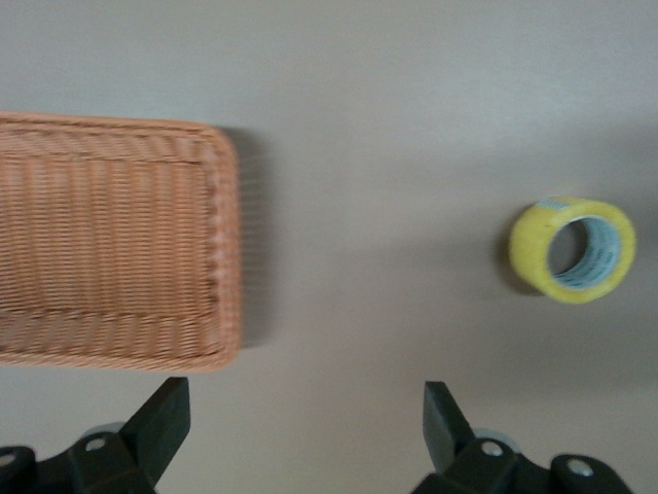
Quick check: fingertips to the brown basket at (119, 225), along the approach axis, how far? Roughly is fine.

about 0.27 metres

How far does the tape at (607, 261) sit from the gripper fingertips? Roughly is fine.

about 0.40 metres

Tell me the horizontal and vertical moves to align the end effector with the brown basket. Roughly is fine.

0.22 metres left, 0.07 metres up

